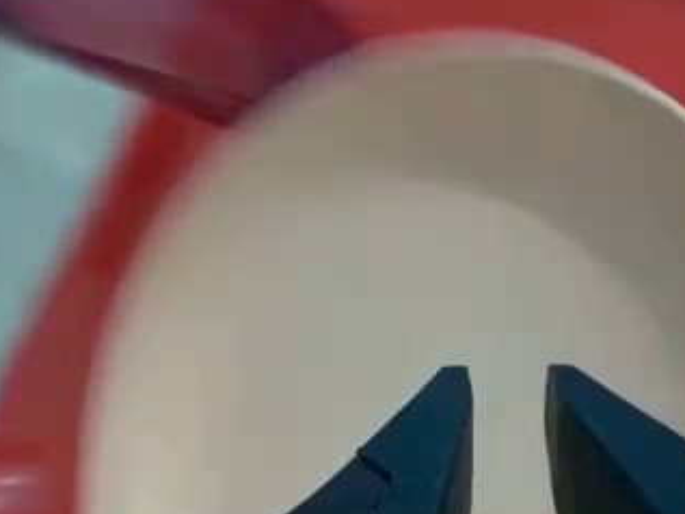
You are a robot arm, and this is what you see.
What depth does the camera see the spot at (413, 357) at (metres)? About 0.238 m.
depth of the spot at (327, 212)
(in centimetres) About 25.9 cm.
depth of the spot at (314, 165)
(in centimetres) About 25.3 cm.
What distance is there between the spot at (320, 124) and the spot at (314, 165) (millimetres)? About 16 mm.
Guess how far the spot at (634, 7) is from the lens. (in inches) About 8.7 in.
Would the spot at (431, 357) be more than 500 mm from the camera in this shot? Nope.
